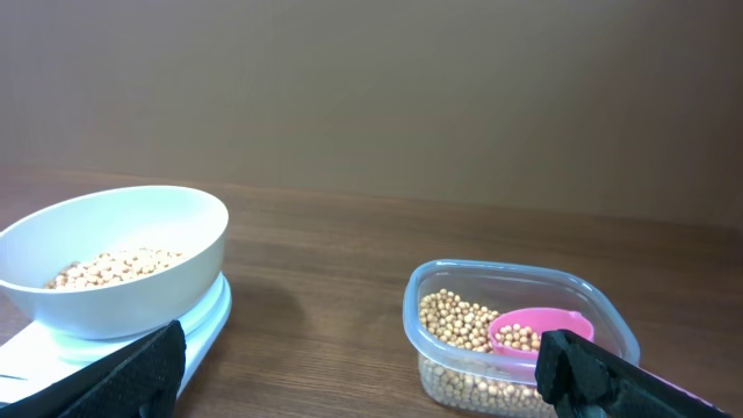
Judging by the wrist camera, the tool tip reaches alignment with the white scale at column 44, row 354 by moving down.
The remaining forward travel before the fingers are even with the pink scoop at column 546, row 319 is 0.173m.
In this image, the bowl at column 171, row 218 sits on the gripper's left.
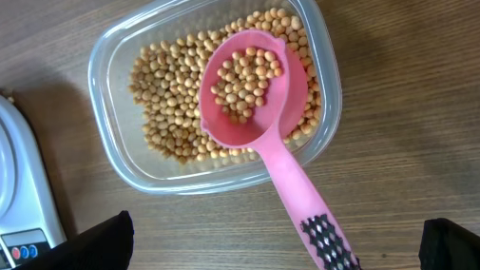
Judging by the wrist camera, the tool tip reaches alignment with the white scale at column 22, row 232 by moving down.
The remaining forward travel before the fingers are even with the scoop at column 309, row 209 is 0.049m.
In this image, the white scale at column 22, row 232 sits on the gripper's left.
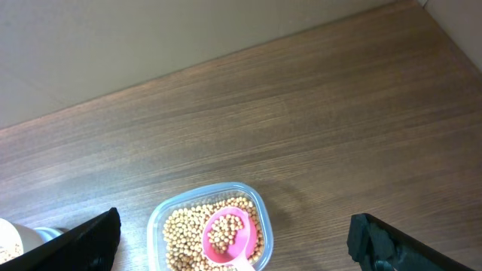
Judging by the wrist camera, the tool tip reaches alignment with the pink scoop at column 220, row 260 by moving down.
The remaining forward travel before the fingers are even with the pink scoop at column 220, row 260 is 0.150m.
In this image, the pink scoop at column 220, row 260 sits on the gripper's left.
